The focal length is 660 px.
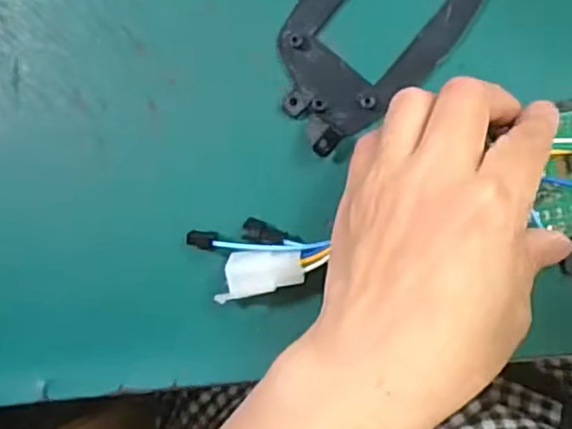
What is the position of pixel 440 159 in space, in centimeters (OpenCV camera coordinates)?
(5.2, -1.8, 21.1)

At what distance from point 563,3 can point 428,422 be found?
0.18 metres

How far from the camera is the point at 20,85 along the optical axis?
1.000 ft

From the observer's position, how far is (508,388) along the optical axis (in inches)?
16.59

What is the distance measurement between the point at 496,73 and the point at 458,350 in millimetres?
130

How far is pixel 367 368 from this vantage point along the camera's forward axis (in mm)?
201

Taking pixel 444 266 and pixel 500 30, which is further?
pixel 500 30

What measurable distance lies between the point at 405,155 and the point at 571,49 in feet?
0.35

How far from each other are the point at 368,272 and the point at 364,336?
0.067 feet

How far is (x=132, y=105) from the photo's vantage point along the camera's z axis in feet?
1.00

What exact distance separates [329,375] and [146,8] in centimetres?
18.5

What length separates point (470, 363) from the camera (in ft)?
0.65

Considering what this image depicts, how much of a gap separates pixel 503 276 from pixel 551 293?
73 mm

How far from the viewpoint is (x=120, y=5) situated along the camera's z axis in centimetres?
30.0

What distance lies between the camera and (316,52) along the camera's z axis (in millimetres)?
278

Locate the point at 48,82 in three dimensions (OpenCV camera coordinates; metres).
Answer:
(-0.102, -0.059, 0.303)

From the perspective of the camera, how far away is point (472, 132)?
0.22m

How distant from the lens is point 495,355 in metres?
0.20

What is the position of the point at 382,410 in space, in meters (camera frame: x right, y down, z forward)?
(0.030, 0.059, 0.199)
